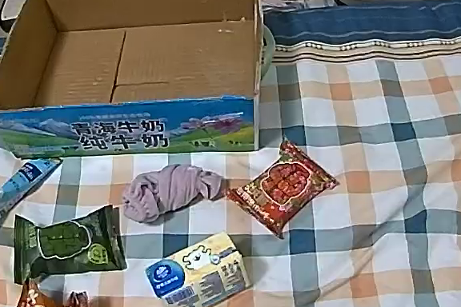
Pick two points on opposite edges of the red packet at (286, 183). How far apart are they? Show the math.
Actual size ~ 10.3 cm
Endpoints: (253, 215), (312, 160)
Size in pixels = sqrt((312 - 253)**2 + (215 - 160)**2) = 81 px
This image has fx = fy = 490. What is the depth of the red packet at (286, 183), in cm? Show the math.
Distance from the camera = focal length * actual size / size in pixels = 490 * 10.3 / 81 = 62.3 cm
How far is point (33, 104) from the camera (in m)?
0.67
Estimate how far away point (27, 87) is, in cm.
63.8
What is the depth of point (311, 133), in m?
0.64
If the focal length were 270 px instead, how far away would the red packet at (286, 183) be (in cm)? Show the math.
Distance from the camera = focal length * actual size / size in pixels = 270 * 10.3 / 81 = 34.3 cm
